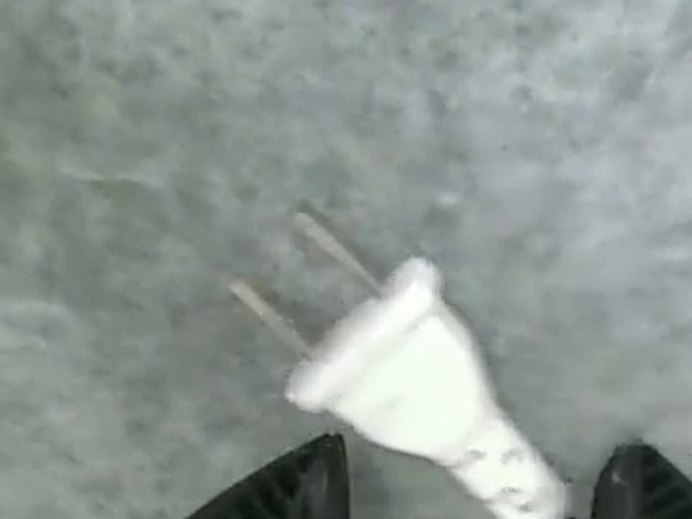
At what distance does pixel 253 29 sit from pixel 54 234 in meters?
0.043

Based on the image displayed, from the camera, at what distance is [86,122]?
4.85 inches

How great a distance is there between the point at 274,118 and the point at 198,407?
44mm

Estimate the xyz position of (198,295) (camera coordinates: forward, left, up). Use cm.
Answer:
(12.5, 2.1, -0.5)

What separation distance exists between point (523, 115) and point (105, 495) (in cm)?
8.6

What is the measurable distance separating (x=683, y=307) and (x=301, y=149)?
5.4 cm

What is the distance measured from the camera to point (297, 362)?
0.403 ft

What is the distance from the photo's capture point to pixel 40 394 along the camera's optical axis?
0.442 ft

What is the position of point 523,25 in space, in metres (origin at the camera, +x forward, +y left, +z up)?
(0.106, -0.022, 0.029)

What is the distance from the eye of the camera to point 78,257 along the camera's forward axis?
0.128m

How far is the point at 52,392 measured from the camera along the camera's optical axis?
0.441 feet

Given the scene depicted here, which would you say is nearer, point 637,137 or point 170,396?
point 637,137

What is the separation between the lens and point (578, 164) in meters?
0.107

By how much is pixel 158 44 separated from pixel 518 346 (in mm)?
63

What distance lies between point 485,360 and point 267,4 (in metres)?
0.055

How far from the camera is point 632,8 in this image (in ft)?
0.336

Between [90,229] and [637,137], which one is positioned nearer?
[637,137]

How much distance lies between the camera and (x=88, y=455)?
135mm

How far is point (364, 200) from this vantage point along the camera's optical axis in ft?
0.379

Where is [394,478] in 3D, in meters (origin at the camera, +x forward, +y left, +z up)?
(0.123, -0.007, -0.032)

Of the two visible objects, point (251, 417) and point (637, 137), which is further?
point (251, 417)
